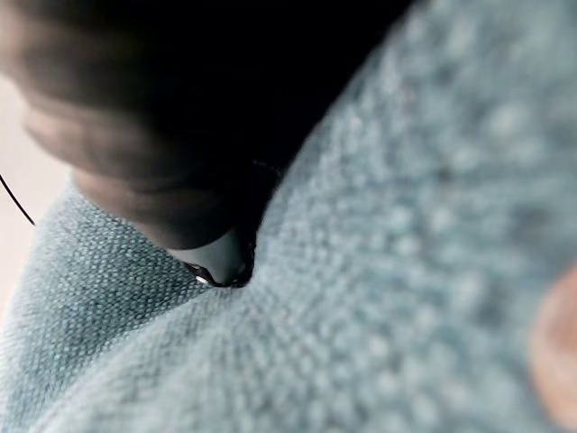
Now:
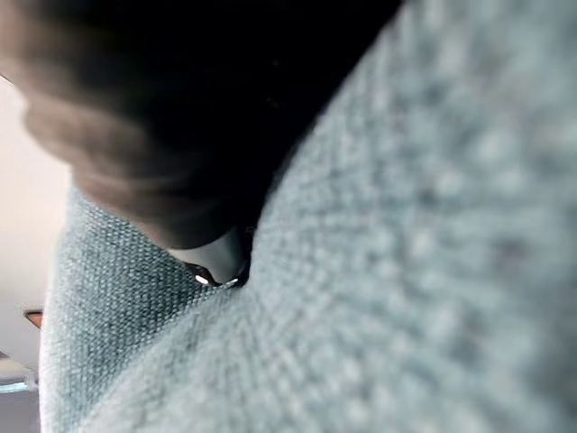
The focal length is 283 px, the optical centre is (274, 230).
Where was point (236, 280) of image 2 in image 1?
moved
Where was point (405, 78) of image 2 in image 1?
moved
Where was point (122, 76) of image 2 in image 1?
on the gripper
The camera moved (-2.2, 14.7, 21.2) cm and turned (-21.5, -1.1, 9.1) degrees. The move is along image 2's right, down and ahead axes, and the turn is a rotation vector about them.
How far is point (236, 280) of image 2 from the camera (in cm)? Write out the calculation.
Match in image 1: it moved, so can't triangulate
Depth ≈ 9.0 cm
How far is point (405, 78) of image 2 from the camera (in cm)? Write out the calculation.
Match in image 1: it moved, so can't triangulate
Depth ≈ 4.4 cm
